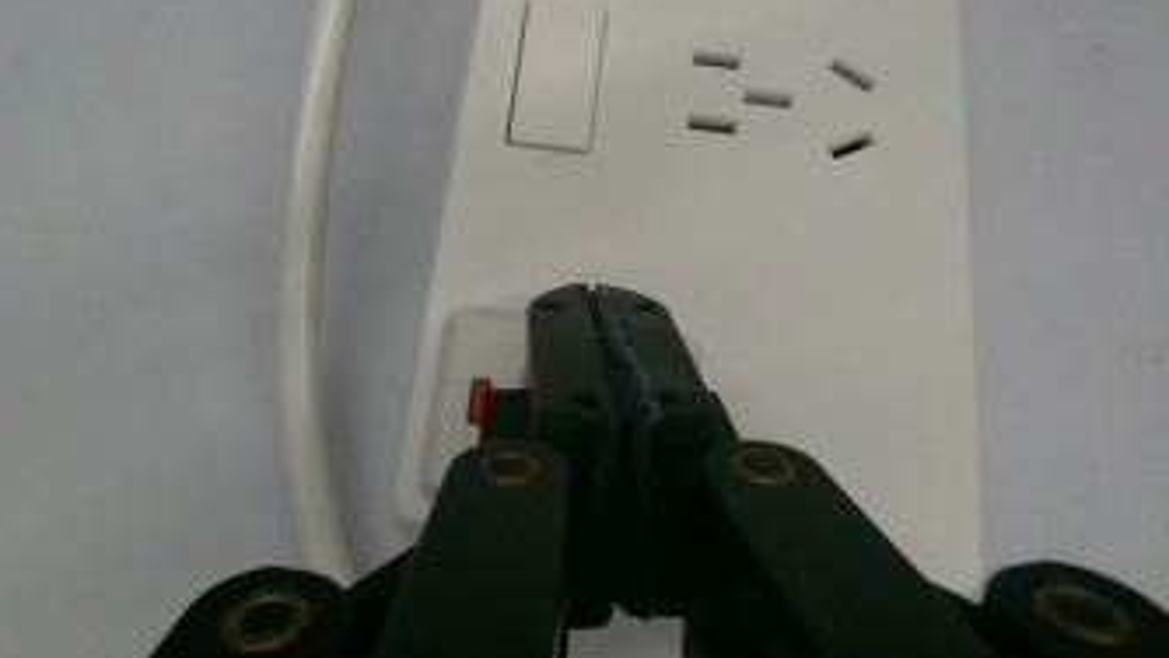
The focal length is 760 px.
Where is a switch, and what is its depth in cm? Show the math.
Pixel: (551, 120)
Endpoints: (520, 67), (597, 78)
Size in the image = √((597 − 520)² + (78 − 67)²) = 78 px
Physical size ≈ 1.3 cm
Distance from the camera = focal length × physical size / size in the image = 760 × 1.3 / 78 = 12.7 cm
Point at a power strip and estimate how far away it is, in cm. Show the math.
Pixel: (712, 159)
Endpoints: (439, 259), (967, 259)
Size in the image = 967 − 439 = 528 px
Physical size ≈ 8.3 cm
Distance from the camera = focal length × physical size / size in the image = 760 × 8.3 / 528 = 11.9 cm
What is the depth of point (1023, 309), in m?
0.143
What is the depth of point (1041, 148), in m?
0.153
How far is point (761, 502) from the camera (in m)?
0.071
